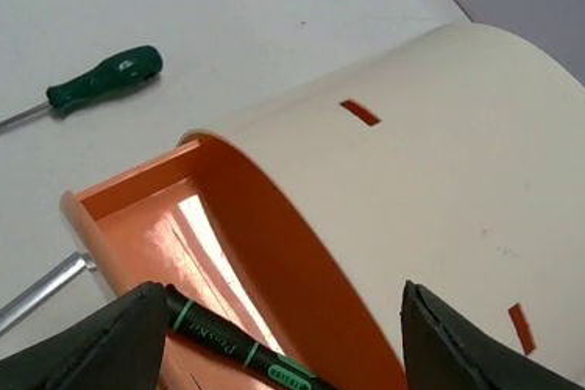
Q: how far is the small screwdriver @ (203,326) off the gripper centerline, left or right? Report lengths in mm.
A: left 41
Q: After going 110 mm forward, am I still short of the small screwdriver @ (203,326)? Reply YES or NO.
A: NO
